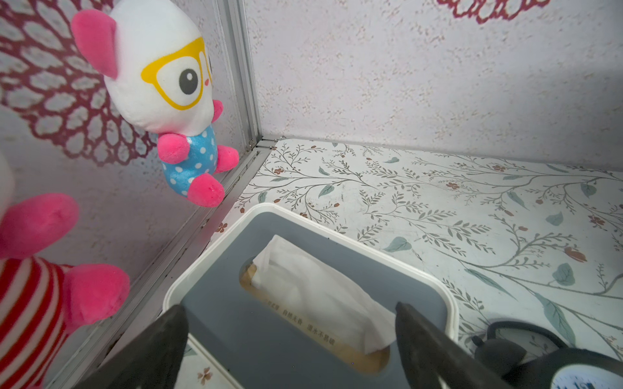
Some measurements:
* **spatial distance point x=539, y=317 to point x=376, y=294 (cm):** 15.5
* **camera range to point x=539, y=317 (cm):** 18.2
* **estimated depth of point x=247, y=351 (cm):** 13.5
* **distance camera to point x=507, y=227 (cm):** 24.9
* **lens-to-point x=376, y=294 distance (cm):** 15.1
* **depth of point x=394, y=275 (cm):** 16.0
